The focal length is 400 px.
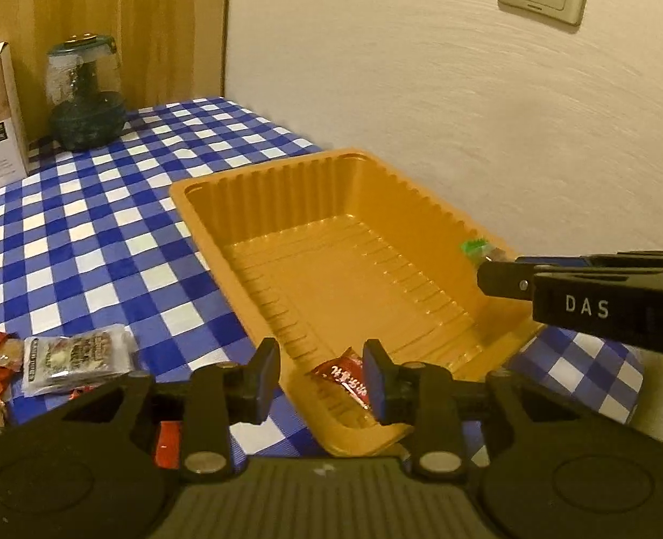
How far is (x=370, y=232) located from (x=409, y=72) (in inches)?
7.33

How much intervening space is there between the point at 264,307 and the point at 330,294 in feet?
0.188

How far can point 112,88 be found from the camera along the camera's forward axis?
47.5 centimetres

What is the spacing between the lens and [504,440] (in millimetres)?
72

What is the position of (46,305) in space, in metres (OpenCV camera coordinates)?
(-0.244, 0.034, 0.282)

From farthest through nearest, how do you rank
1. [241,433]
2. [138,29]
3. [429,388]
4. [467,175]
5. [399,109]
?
1. [138,29]
2. [399,109]
3. [467,175]
4. [241,433]
5. [429,388]

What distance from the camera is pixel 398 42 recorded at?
39.8cm

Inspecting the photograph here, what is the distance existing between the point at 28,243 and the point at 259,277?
25.7 cm

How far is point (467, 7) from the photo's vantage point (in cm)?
31.9

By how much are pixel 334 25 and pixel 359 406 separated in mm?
454

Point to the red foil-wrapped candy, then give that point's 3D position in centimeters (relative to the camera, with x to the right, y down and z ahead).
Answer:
(346, 376), at (1.0, 7.1, 26.0)

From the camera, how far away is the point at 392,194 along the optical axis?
38.5 centimetres

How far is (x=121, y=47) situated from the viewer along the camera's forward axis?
529 mm

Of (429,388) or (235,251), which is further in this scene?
(235,251)

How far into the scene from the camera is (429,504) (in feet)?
0.172

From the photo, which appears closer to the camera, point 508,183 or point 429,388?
point 429,388

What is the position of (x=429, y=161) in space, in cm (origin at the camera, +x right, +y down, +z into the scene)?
(11.0, -12.1, 43.3)

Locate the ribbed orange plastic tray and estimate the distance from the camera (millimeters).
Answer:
(237, 194), 355 millimeters

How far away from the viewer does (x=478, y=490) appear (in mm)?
55
